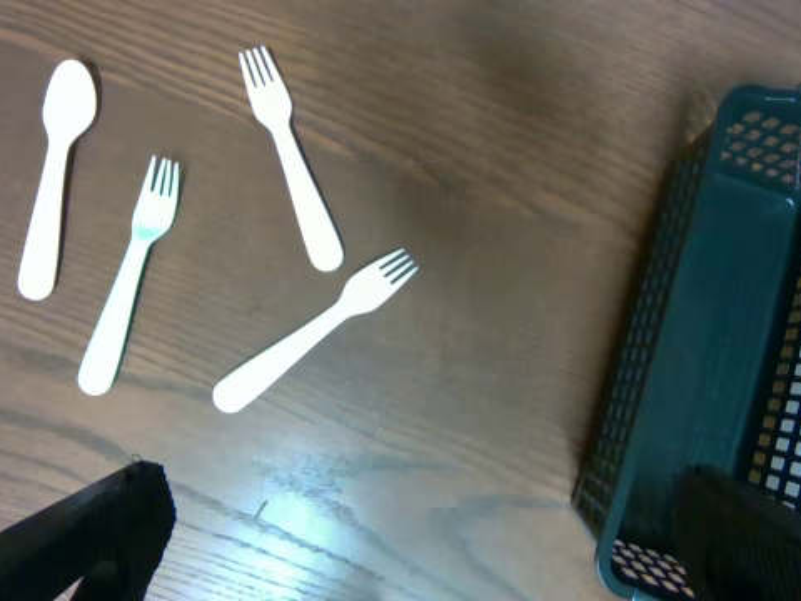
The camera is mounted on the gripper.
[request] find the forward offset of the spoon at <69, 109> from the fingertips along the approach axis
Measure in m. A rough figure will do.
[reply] 0.31 meters
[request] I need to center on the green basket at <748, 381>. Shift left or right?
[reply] Right
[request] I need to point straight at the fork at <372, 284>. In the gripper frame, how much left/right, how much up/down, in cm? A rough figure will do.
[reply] Left 3 centimeters / down 8 centimeters
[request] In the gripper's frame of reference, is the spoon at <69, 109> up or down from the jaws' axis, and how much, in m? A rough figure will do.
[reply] Up 0.03 meters
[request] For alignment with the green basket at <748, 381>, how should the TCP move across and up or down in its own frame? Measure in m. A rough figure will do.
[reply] Right 0.23 meters / down 0.15 meters
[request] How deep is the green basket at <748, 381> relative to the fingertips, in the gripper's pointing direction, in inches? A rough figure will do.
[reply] 10 inches
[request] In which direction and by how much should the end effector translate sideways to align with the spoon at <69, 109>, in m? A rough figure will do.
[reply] Left 0.24 meters
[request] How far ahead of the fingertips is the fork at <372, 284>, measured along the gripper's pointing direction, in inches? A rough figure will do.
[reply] 10 inches
